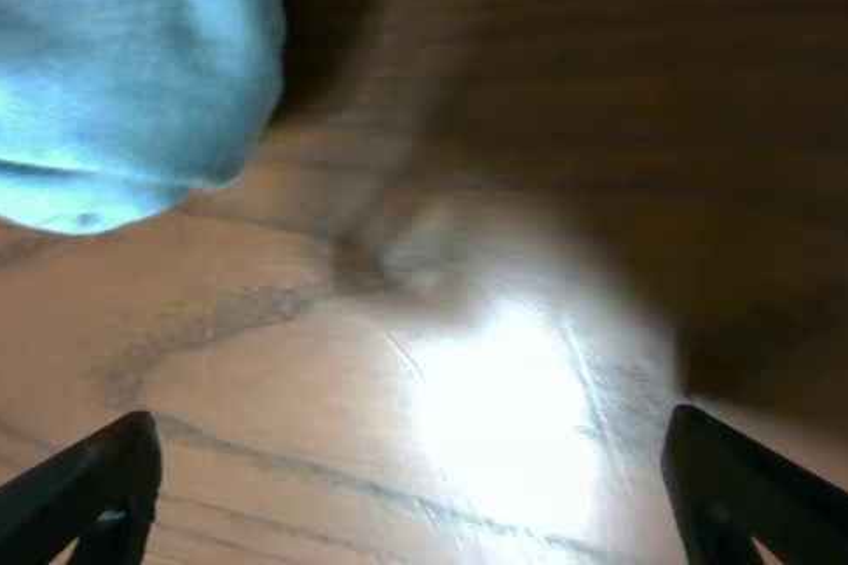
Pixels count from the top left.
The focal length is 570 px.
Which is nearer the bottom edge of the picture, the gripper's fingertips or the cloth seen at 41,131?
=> The gripper's fingertips are closer to the bottom edge than the cloth seen at 41,131.
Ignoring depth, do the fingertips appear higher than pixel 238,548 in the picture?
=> Yes.
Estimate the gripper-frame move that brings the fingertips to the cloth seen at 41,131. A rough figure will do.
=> Go 6 cm to the left, 5 cm up and 1 cm forward.
